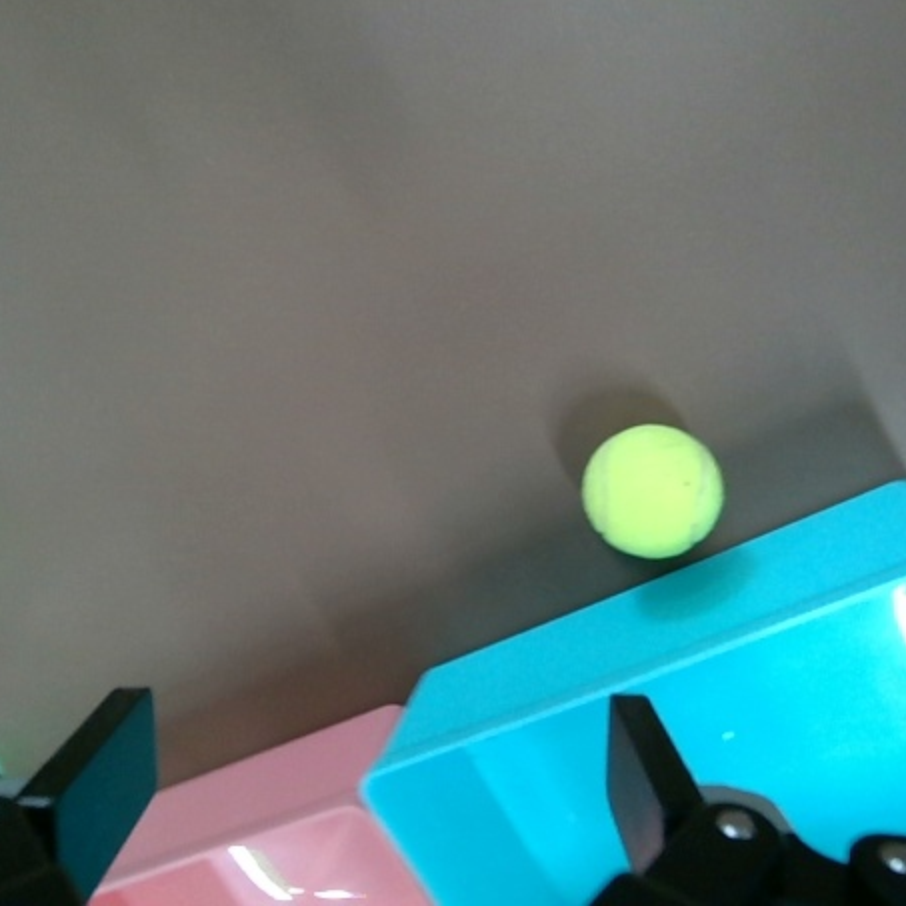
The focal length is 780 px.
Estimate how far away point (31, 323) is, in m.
0.466
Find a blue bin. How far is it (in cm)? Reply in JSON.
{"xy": [863, 667], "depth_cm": 43.2}
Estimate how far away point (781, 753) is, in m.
0.457
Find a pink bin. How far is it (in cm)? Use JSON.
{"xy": [271, 827], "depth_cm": 42.8}
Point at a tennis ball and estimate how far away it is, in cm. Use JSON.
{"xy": [649, 485], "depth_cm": 37.9}
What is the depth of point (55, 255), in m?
0.450
